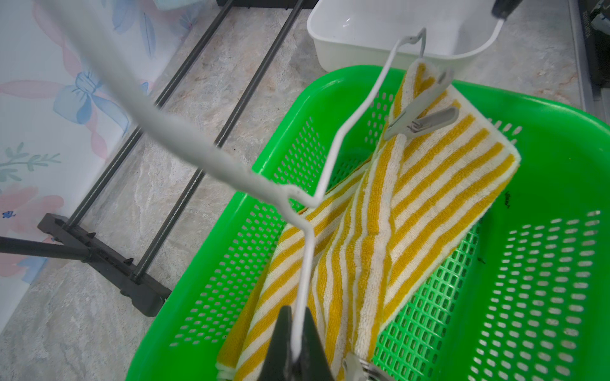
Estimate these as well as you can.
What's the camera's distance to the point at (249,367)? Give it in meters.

0.184 meters

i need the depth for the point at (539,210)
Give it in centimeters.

18.9 centimeters

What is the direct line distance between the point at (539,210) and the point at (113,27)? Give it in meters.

0.702 meters

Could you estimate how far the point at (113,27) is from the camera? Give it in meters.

0.421 meters

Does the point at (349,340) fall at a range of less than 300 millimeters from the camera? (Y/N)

Y

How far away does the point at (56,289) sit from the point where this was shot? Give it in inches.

13.2 inches

